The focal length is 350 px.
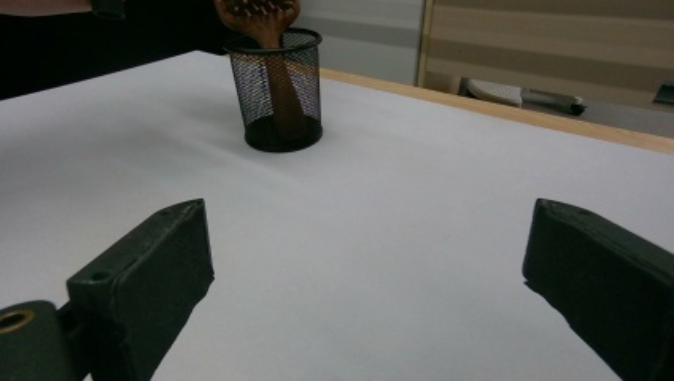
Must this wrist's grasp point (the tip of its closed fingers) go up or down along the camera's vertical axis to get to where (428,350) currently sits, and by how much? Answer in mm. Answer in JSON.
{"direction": "down", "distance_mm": 73}

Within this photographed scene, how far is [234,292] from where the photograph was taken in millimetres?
207

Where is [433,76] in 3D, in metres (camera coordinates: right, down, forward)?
(0.451, -0.528, 1.587)

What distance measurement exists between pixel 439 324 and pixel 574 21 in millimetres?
1333

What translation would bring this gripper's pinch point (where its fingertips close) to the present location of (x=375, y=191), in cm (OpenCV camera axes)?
(2.5, -0.8, 17.7)

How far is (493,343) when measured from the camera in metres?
0.18

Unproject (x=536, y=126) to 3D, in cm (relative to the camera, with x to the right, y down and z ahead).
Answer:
(24.3, -7.9, 41.4)

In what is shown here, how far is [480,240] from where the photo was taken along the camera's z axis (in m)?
0.24

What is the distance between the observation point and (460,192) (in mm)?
285

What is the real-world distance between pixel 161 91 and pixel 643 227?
0.56 m

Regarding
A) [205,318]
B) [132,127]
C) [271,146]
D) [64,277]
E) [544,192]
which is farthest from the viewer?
[132,127]

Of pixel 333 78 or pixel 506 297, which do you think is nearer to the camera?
pixel 506 297

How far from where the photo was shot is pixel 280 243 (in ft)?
0.79

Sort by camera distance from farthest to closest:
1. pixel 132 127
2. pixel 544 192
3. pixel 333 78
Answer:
pixel 333 78 → pixel 132 127 → pixel 544 192

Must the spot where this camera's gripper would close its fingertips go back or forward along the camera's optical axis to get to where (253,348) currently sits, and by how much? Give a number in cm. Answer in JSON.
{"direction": "forward", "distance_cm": 6.6}

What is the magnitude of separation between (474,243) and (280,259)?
0.436 feet

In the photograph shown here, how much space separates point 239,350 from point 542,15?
4.620 ft

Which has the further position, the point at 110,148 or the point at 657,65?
the point at 657,65

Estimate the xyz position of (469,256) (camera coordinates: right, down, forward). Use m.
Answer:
(0.089, 0.043, 0.228)

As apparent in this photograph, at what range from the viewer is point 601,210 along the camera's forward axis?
264mm

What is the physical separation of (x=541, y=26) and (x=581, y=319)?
1.41 metres

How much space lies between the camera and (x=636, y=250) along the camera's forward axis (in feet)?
0.22

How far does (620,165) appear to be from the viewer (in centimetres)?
31.4

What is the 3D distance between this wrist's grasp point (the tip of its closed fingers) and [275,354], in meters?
0.11

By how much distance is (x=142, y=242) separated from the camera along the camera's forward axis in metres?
0.07

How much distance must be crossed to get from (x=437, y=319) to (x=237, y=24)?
0.30 meters

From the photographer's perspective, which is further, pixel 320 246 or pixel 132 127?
pixel 132 127
